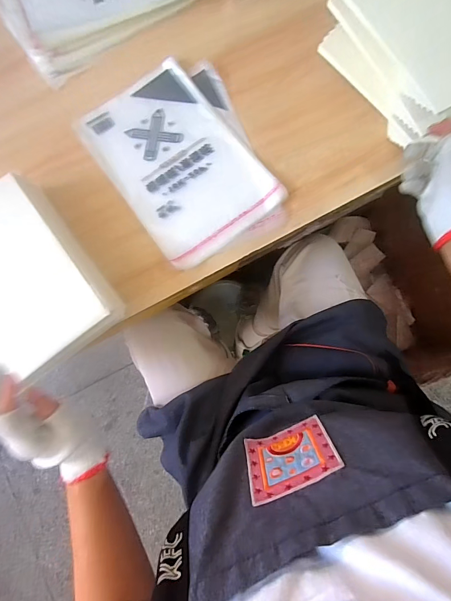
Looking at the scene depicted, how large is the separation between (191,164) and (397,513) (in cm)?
50.7

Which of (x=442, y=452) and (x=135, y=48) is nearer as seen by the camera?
(x=442, y=452)

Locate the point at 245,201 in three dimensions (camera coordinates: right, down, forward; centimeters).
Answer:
(3.2, -15.7, 51.2)

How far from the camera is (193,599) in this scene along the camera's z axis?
0.21 metres

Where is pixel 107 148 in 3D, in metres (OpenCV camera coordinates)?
(-0.193, -0.250, 0.531)

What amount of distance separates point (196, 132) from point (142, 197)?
5.61 inches

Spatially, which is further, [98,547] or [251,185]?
[251,185]

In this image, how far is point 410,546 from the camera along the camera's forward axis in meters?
0.18

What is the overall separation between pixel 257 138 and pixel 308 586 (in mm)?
560

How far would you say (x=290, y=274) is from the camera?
648 mm

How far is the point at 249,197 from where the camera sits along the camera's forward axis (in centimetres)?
51.1

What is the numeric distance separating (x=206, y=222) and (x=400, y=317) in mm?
920

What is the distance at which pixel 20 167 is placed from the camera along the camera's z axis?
0.55 metres

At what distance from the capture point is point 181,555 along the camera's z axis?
0.827 ft

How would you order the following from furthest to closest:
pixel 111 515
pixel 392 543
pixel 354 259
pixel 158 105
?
pixel 354 259 → pixel 158 105 → pixel 111 515 → pixel 392 543

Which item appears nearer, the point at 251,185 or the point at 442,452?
the point at 442,452

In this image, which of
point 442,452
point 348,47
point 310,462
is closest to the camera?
point 442,452

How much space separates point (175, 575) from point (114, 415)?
1.13 m

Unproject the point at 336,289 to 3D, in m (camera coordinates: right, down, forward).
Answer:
(0.198, -0.019, 0.580)

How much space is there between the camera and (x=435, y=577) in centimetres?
16.0

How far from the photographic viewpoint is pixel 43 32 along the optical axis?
20.91 inches

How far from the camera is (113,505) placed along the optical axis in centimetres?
38.4

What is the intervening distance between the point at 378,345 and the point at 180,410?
0.34 metres
